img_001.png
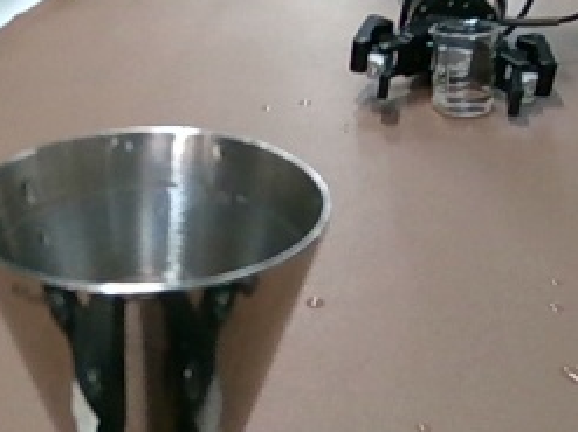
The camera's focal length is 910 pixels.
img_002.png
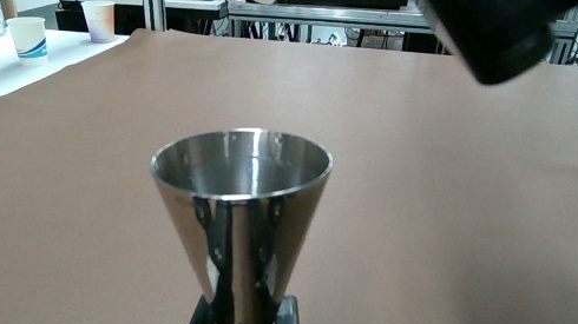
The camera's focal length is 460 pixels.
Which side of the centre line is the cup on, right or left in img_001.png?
Right.
